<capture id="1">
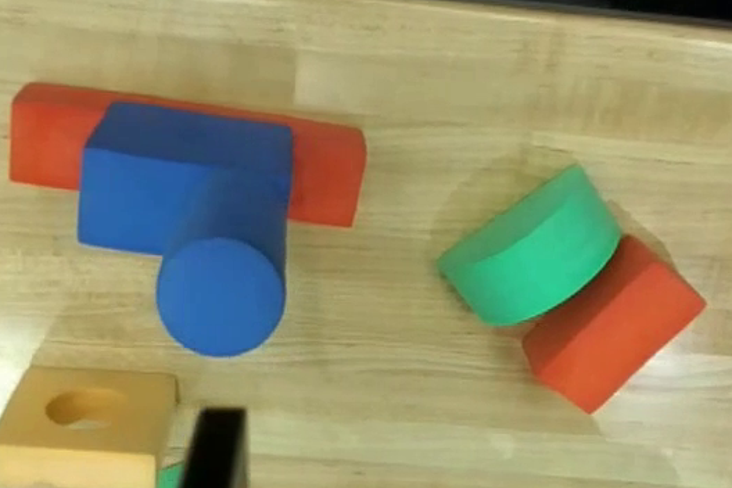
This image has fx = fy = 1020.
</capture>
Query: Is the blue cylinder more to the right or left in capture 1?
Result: left
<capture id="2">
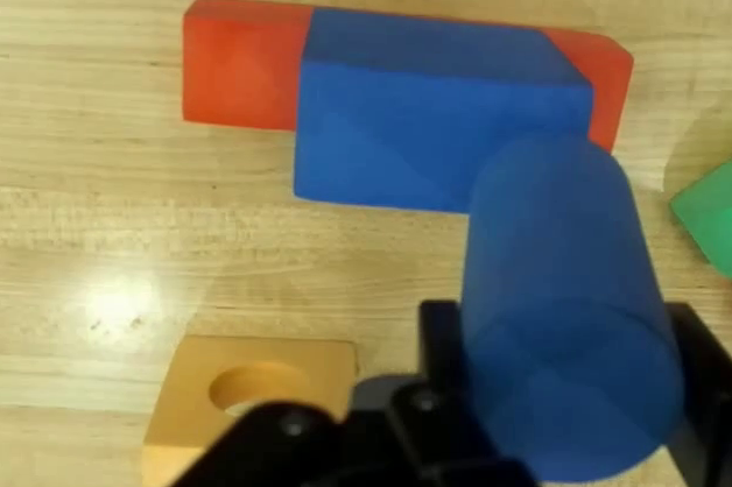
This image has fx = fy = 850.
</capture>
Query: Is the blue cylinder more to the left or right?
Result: right
